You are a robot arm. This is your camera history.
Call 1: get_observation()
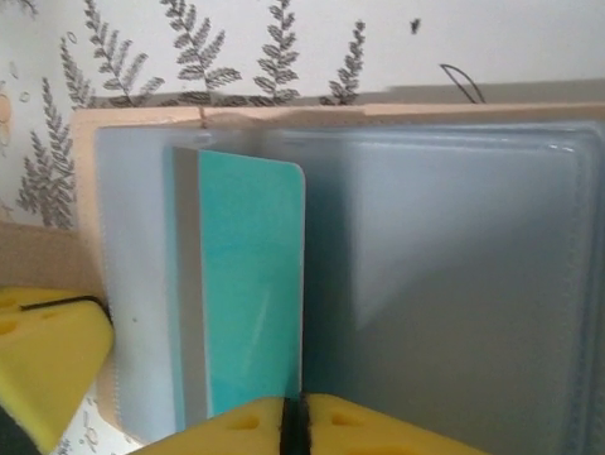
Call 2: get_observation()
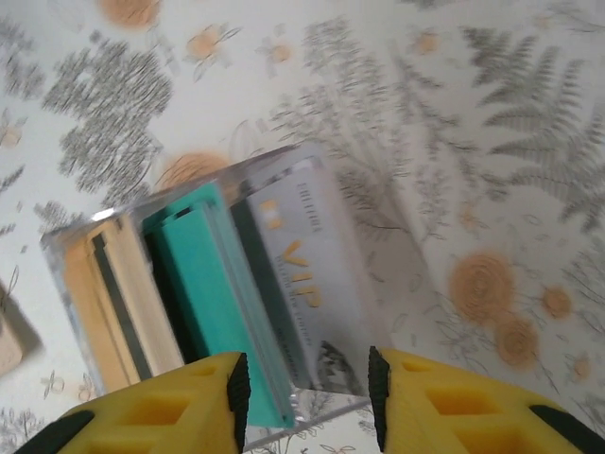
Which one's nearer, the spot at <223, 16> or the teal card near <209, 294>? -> The teal card near <209, 294>.
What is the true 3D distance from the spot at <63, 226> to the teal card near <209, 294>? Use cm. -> 9.3 cm.
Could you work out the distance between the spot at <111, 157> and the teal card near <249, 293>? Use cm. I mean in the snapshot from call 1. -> 7.2 cm.
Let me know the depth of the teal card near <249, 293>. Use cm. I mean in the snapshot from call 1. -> 10.3 cm.
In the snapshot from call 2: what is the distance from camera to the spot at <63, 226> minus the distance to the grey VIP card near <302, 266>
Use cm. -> 3.9 cm.
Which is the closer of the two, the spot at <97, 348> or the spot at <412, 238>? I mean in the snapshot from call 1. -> The spot at <412, 238>.
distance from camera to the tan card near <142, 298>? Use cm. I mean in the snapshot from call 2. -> 13.4 cm.
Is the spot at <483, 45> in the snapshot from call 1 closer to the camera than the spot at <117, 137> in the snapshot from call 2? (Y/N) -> Y.
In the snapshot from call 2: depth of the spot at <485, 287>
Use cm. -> 22.3 cm.
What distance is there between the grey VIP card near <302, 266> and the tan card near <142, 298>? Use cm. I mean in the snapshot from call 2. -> 6.0 cm.
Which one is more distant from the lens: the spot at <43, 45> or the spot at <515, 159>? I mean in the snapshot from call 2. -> The spot at <515, 159>.
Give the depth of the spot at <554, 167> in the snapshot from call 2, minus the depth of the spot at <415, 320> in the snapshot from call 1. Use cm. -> 14.9 cm.
